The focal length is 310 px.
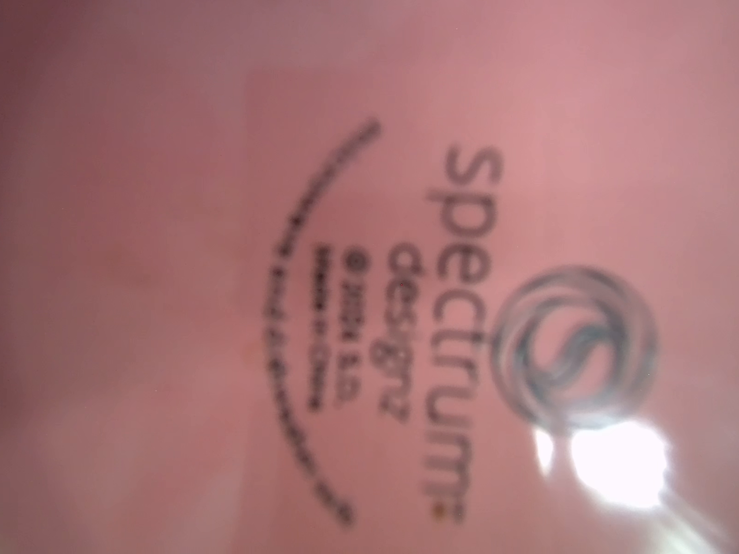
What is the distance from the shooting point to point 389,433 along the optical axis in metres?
0.068

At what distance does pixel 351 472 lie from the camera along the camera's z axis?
0.066 m

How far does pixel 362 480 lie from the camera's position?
65 mm

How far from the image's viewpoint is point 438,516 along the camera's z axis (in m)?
0.065

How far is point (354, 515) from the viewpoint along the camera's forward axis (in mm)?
62

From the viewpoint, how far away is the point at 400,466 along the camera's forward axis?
0.066m
